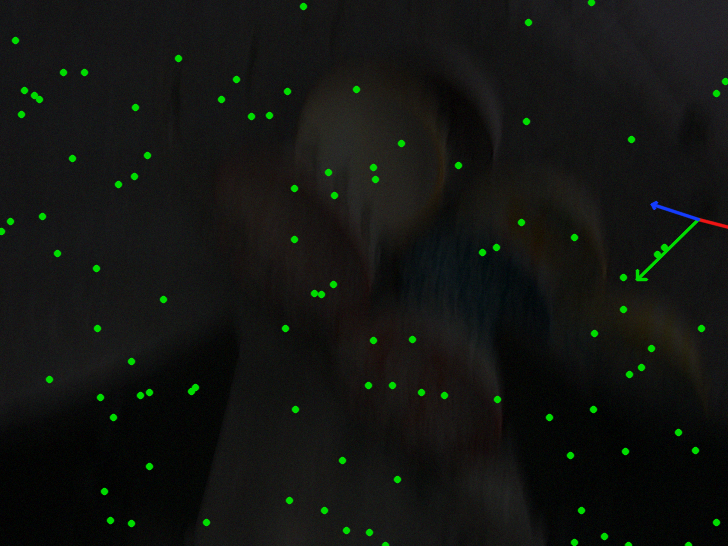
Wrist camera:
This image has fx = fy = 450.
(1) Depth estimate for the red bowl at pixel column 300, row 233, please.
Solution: 31 cm
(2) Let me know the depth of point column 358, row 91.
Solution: 29 cm
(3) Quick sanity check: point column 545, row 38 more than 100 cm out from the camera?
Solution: no
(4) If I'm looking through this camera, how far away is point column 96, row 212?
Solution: 29 cm
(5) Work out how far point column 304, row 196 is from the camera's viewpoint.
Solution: 30 cm
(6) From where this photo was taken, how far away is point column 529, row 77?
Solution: 50 cm
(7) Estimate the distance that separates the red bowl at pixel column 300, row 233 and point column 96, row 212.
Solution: 13 cm
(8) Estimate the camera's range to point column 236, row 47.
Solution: 36 cm
